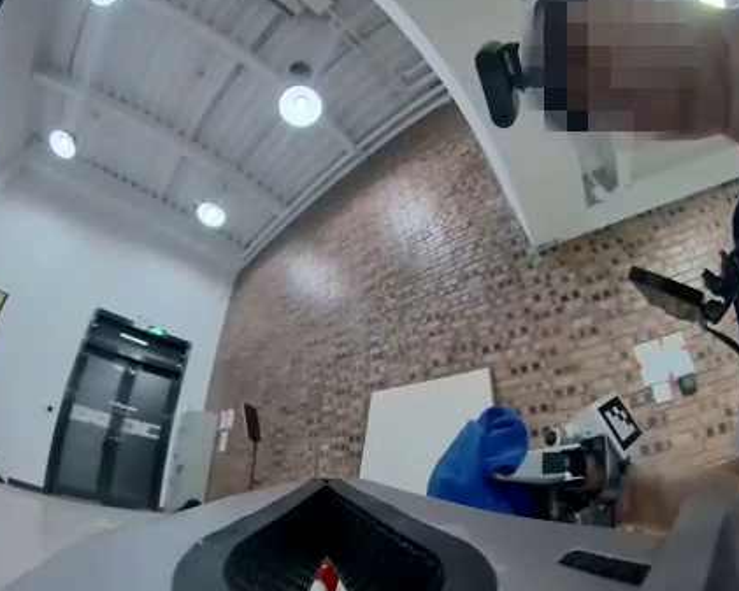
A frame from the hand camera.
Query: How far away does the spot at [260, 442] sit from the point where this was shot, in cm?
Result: ~255.8 centimeters
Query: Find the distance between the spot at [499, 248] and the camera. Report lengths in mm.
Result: ~1955 millimeters
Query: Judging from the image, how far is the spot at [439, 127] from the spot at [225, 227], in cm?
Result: ~476.8 centimeters
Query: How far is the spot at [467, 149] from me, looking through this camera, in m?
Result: ~2.727 meters
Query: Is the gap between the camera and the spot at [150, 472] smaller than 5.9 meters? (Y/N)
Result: Y
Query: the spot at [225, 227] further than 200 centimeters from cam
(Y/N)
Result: Y
